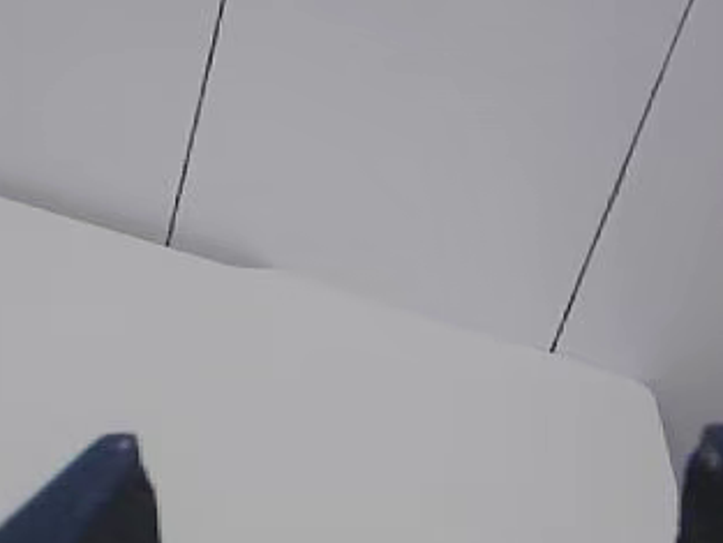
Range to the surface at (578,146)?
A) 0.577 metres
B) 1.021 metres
B
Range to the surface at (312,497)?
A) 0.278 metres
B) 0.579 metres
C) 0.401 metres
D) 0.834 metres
D
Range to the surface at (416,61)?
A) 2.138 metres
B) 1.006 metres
B
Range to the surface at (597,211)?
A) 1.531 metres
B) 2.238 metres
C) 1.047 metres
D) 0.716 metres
C
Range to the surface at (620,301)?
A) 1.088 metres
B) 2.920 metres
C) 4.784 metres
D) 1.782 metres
A
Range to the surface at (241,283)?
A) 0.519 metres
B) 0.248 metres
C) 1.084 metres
C
